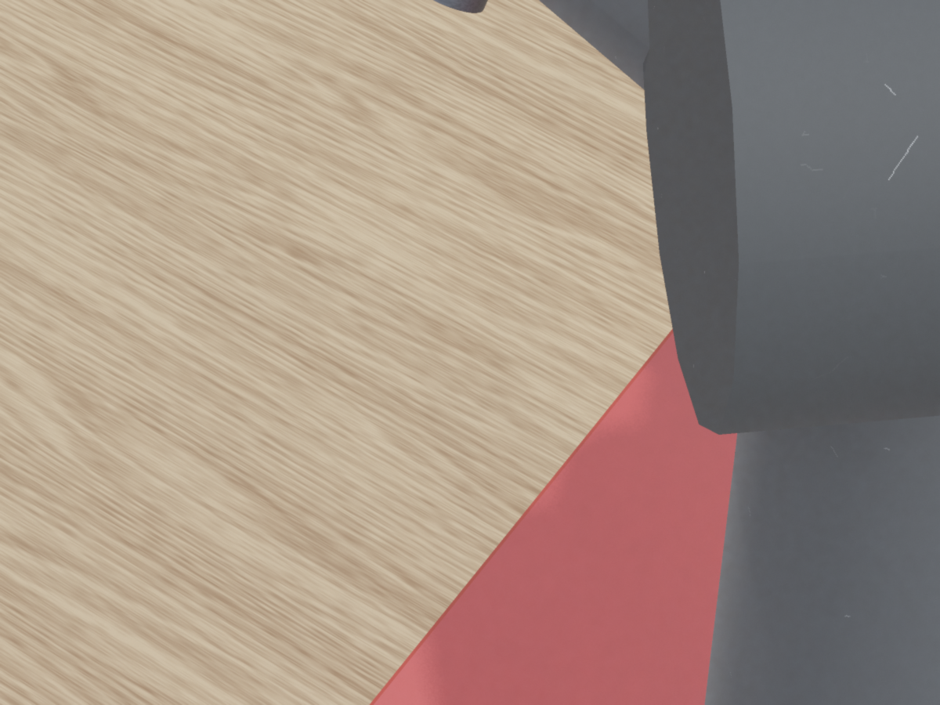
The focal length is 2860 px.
What's the distance between the spot at pixel (782,280) and the spot at pixel (882,670), in cm?
Answer: Approximately 14.6 centimetres
What's the distance between the spot at pixel (135,382) and the spot at pixel (384,672), in cm?
Answer: Approximately 27.8 centimetres
What's the distance between the spot at pixel (391,670) and the spot at pixel (906,124), in cm?
Answer: Approximately 136.9 centimetres
Does the spot at pixel (882,670) or the spot at pixel (384,672) sit farther from the camera?
Answer: The spot at pixel (384,672)
depth of the spot at pixel (391,670) relative to the spot at pixel (782,280), how much more
Report lengths in cm.
Answer: Approximately 133.8 centimetres
